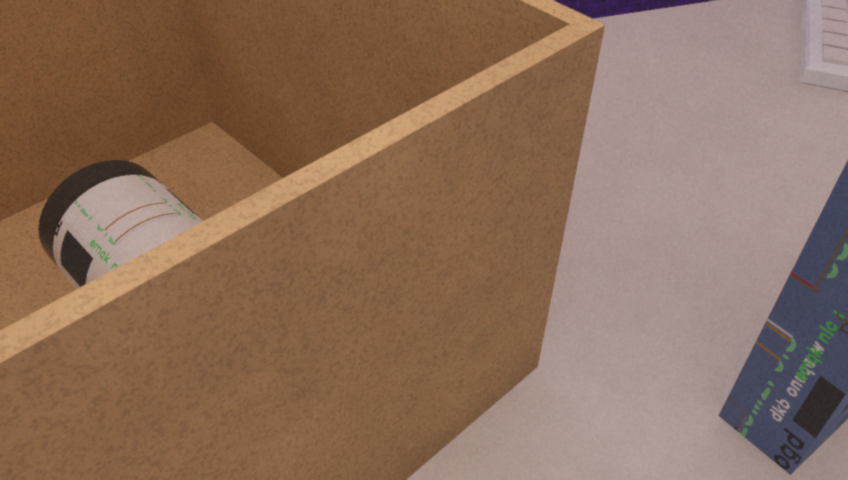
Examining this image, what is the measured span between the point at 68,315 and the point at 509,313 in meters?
0.178

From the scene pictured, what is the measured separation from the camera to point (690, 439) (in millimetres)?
326

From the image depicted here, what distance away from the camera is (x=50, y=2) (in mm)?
368

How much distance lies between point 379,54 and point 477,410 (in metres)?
0.151

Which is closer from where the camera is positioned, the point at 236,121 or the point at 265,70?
the point at 265,70

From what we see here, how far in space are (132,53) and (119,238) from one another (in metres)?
0.138

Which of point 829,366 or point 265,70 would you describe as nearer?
point 829,366

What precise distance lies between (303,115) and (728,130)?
26.5cm

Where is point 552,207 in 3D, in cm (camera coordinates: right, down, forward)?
(4.5, -1.1, 27.3)

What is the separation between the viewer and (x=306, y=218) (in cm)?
18.1

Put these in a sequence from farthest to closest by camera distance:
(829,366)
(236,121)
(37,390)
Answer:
(236,121) > (829,366) > (37,390)

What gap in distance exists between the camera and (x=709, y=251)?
40.5cm

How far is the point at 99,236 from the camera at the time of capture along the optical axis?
32.3 cm

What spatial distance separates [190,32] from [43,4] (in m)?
0.081

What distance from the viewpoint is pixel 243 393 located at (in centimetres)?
20.0

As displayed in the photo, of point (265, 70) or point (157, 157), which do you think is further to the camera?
point (157, 157)

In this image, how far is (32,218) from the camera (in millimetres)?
411

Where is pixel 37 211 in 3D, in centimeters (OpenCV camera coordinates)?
(-20.5, -1.5, 41.5)

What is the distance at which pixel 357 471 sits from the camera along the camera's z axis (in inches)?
10.80

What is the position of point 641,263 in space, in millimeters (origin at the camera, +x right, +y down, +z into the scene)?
(111, 12, 398)

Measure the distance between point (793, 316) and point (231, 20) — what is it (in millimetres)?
289

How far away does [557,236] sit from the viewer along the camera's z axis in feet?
0.950

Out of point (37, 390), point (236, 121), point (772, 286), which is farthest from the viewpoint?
point (236, 121)
